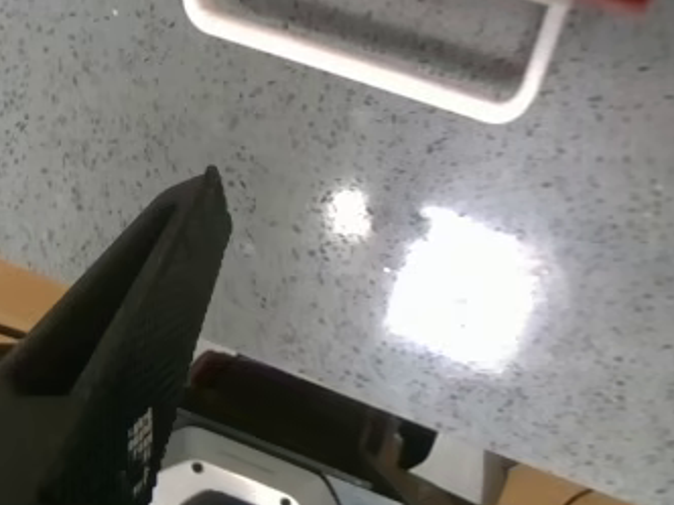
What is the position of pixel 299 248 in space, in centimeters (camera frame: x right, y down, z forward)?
(-1.8, -0.2, 33.6)

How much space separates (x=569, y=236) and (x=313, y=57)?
0.141 meters

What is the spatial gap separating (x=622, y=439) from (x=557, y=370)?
0.164 ft

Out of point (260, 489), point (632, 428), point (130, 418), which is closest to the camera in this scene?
point (130, 418)

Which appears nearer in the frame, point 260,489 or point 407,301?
point 407,301

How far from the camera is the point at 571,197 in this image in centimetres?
29.3

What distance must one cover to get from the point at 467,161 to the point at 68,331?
23.7cm

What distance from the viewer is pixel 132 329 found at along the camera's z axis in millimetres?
87

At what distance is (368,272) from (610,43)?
0.155 metres

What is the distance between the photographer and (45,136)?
35.2 centimetres

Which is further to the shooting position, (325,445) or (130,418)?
(325,445)

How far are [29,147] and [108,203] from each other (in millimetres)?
50

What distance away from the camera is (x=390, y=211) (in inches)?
12.49

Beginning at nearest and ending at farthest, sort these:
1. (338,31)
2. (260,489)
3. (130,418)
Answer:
(130,418) → (338,31) → (260,489)

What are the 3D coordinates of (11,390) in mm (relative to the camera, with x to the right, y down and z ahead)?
(-37, 16, 81)

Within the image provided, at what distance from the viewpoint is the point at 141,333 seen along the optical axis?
0.297 feet

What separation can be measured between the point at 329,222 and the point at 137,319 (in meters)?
0.241

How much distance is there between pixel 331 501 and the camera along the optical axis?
435 mm

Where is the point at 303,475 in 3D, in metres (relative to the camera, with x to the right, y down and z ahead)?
(-0.020, 0.142, 0.431)

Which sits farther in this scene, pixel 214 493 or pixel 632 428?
pixel 214 493

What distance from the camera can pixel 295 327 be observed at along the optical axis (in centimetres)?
35.0

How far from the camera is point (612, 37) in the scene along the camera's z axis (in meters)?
0.268

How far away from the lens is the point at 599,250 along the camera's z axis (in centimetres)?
29.6
